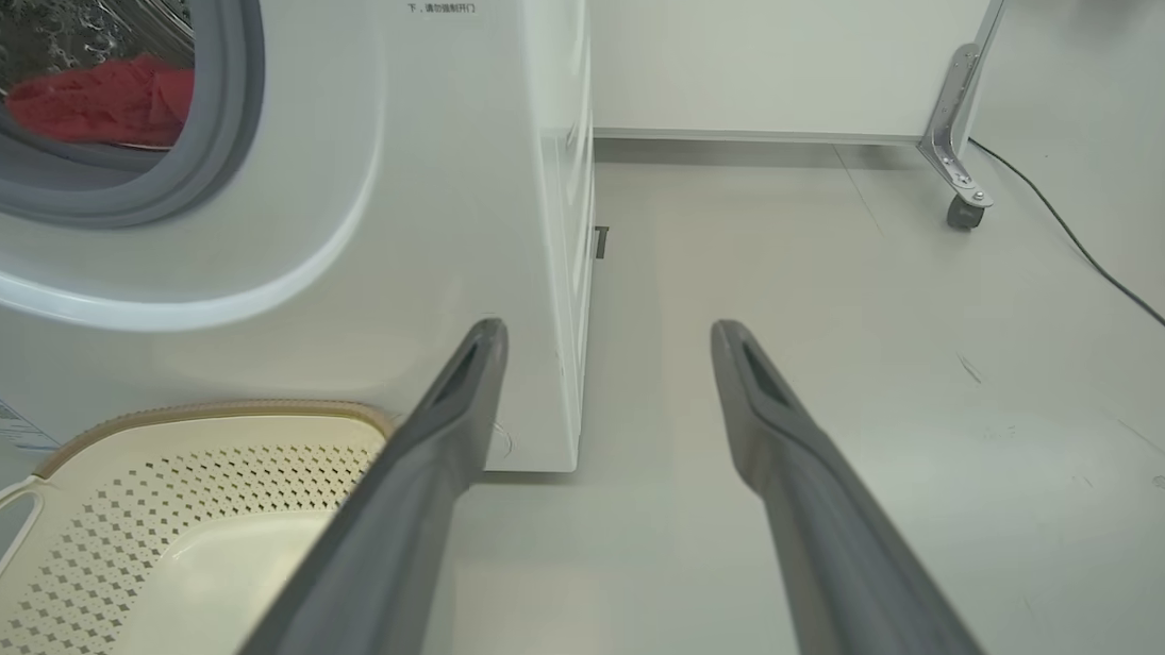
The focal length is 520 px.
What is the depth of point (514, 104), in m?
0.234
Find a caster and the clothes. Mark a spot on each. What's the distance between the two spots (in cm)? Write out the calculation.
Caster: pixel (965, 214), depth ≈ 76.9 cm
Clothes: pixel (99, 102), depth ≈ 33.1 cm
Gap in the image plane ≈ 88.9 cm
Depth gap = 76.9 - 33.1 = 43.8 cm
Total distance = √(gap in the image plane² + depth gap²) = √(88.9² + 43.8²) = 99.1 cm
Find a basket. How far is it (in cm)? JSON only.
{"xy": [173, 533], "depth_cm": 43.9}
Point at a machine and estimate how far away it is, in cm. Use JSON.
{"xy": [418, 171], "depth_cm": 26.0}
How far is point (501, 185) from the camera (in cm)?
26.3
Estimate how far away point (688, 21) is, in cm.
76.0
